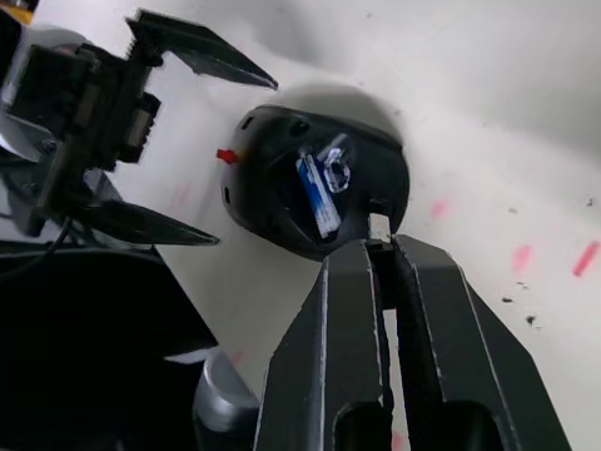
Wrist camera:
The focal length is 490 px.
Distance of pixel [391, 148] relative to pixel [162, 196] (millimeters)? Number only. 188
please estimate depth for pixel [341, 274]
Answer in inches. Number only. 3.1
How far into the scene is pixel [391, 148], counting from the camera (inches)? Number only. 7.5
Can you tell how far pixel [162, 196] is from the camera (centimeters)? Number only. 32.9
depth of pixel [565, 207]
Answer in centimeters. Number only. 14.5
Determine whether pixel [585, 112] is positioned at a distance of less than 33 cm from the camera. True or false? True.
